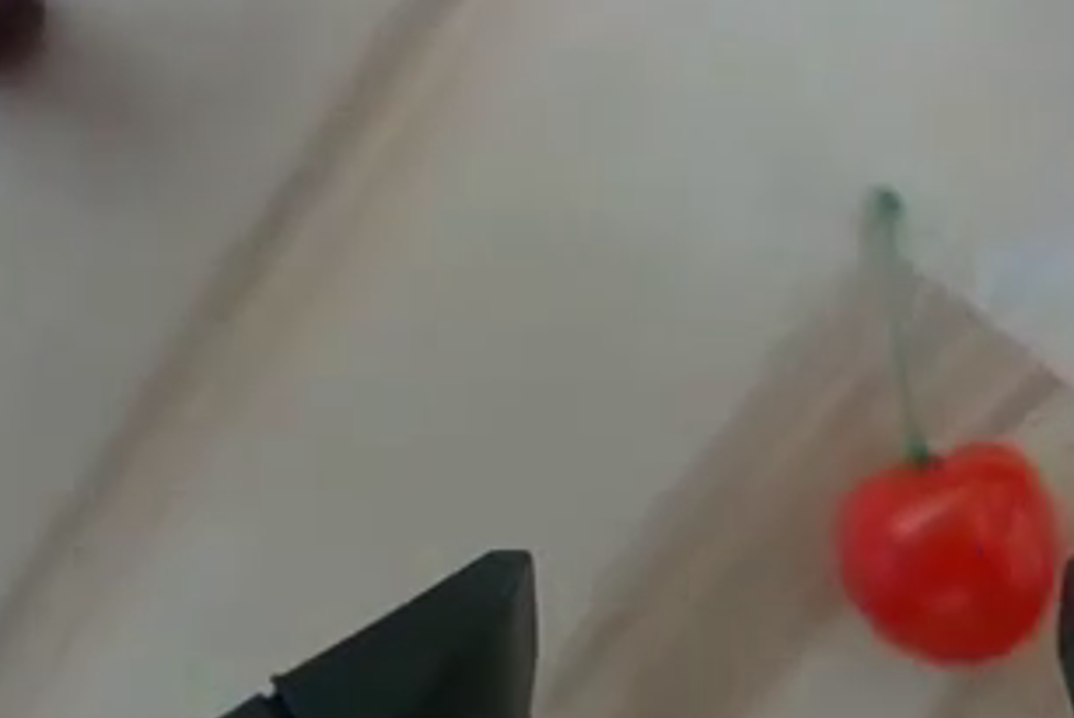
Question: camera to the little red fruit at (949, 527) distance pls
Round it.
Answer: 5 in.

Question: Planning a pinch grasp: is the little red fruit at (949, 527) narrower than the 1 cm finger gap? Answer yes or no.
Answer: No.

